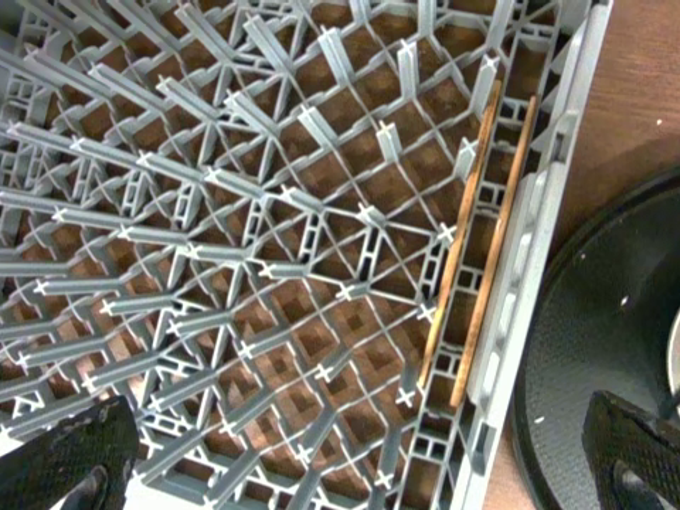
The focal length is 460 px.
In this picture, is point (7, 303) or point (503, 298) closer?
point (503, 298)

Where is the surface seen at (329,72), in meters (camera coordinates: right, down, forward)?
(-0.008, -0.153, 0.386)

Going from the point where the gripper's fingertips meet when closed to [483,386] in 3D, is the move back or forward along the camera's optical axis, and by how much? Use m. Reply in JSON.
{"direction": "forward", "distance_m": 0.208}

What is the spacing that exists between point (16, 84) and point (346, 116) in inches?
12.28

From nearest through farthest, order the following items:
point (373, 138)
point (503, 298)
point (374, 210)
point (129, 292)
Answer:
point (503, 298) < point (374, 210) < point (373, 138) < point (129, 292)

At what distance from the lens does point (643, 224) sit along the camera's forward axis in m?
0.339

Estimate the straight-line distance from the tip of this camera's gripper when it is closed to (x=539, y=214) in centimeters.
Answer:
21.4

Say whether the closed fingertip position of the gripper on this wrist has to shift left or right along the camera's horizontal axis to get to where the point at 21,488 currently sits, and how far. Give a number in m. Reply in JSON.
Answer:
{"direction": "left", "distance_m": 0.049}

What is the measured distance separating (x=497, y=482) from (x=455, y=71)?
325mm

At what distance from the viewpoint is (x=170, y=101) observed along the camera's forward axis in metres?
0.408

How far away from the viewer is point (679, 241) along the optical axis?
0.334m

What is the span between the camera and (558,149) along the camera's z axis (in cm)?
27.2

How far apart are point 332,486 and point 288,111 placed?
0.314 m

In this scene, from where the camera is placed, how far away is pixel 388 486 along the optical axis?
0.354 metres

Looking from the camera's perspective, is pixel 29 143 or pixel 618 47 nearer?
pixel 618 47

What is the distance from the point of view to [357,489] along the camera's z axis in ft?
1.214

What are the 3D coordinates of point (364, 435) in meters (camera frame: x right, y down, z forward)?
(0.021, 0.147, 0.372)

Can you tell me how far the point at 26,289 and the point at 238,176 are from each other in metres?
0.227

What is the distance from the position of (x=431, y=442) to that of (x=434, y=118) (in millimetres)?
258

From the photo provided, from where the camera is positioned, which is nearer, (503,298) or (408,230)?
(503,298)

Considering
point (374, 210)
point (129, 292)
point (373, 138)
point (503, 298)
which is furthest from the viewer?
point (129, 292)

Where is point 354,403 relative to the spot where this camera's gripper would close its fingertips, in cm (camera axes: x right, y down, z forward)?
(0.8, 8.4, 27.2)

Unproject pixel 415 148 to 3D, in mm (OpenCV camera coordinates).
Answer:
(61, -86, 368)

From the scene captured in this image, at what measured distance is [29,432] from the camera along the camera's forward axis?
1.283ft

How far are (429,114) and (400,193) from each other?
69mm

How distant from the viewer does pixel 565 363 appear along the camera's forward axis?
0.348 m

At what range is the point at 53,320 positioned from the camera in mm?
419
